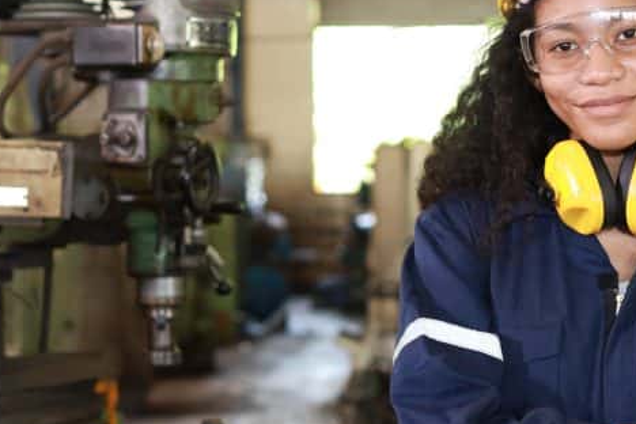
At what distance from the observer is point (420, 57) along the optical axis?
12.2 m

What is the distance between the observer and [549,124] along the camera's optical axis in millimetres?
1580

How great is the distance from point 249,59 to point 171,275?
31.7ft

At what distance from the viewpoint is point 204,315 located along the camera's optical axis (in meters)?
7.92

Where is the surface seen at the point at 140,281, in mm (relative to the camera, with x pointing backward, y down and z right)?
(-2578, 112, -282)

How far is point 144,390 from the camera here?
279 inches

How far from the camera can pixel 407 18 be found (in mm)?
12061

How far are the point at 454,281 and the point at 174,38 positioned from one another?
1183mm

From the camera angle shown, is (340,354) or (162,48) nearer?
(162,48)

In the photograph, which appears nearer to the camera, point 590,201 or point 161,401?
point 590,201

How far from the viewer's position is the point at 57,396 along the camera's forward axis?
264 centimetres

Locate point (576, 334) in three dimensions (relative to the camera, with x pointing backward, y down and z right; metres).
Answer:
(-1.42, 0.11, 0.23)

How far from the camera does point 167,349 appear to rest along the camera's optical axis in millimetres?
2561

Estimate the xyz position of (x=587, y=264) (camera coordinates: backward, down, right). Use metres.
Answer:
(-1.44, 0.05, 0.24)

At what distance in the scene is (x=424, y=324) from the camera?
4.64 ft

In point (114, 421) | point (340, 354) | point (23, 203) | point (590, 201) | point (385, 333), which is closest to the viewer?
point (590, 201)

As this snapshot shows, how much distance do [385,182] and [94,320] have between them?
1.17 m

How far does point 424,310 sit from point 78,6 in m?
1.39

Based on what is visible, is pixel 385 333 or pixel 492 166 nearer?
pixel 492 166

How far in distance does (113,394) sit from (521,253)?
65.0 inches

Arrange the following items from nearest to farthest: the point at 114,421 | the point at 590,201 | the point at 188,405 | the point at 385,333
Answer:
the point at 590,201, the point at 114,421, the point at 385,333, the point at 188,405

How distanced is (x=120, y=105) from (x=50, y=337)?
9.58ft

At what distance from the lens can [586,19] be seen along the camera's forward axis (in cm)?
146
